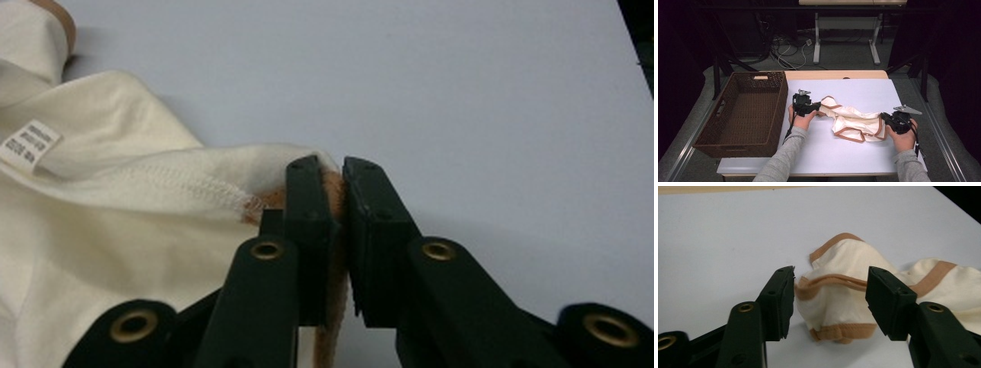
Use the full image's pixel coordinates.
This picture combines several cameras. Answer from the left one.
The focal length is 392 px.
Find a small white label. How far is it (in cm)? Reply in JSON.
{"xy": [29, 141], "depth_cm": 18.1}
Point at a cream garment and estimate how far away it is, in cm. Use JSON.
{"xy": [105, 221], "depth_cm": 16.3}
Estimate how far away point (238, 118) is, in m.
0.221
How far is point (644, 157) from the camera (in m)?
0.181
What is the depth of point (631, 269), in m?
0.152
